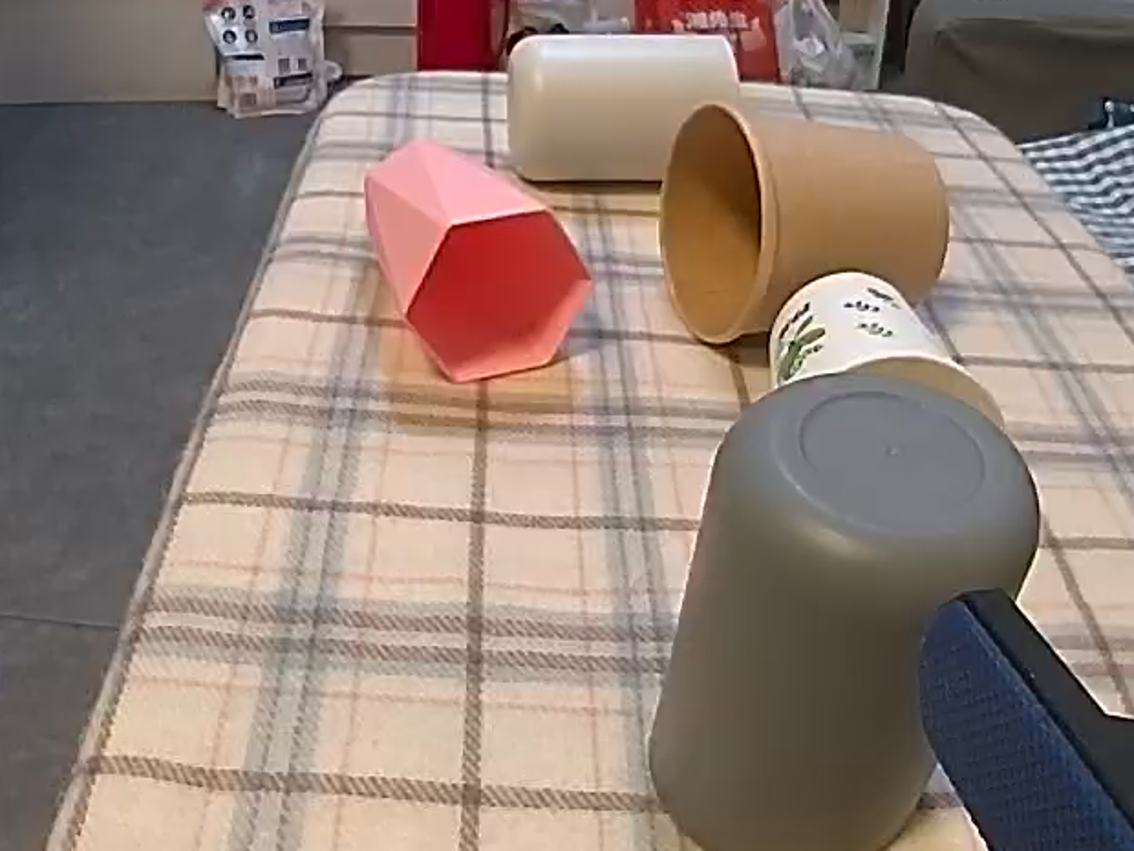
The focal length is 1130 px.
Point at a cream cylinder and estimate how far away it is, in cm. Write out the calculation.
Position in the image: (591, 107)
Edges: (623, 35), (623, 182)
Size in the image = 182 - 35 = 147 px
Physical size ≈ 6.9 cm
Distance from the camera = focal length · physical size / size in the image = 1130 · 6.9 / 147 = 53.0 cm
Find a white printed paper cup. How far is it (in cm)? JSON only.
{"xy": [845, 321], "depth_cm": 32.9}
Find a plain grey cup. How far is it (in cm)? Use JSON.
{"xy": [866, 495], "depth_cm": 19.9}
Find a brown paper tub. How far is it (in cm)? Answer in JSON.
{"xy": [805, 205], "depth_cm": 38.4}
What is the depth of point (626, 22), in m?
1.964
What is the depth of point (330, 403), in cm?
38.7
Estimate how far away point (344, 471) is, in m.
0.357
